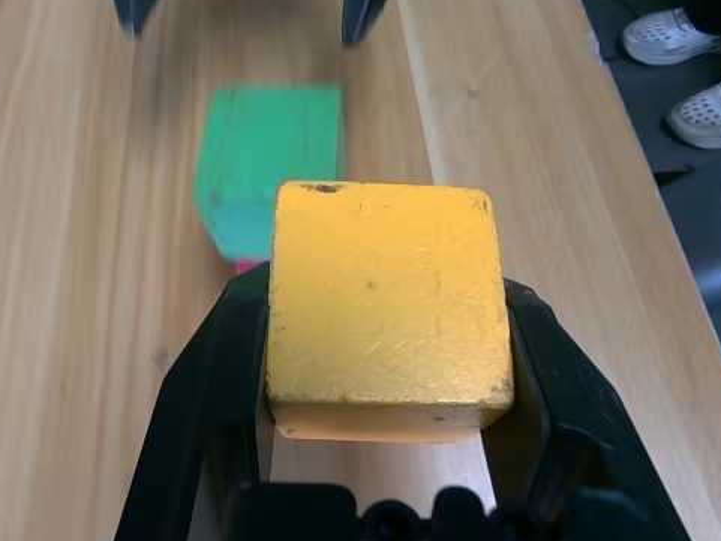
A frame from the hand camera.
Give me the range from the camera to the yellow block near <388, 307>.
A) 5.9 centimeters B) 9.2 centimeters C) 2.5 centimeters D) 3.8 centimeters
B
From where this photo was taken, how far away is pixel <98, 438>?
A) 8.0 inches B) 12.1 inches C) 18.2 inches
A
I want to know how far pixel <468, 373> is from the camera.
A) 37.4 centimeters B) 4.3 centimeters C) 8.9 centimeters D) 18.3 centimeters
C
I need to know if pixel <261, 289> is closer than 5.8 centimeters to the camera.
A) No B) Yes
A
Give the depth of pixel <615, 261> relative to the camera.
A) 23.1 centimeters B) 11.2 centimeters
A
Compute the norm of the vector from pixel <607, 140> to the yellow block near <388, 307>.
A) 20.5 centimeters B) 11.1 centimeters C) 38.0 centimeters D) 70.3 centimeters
A
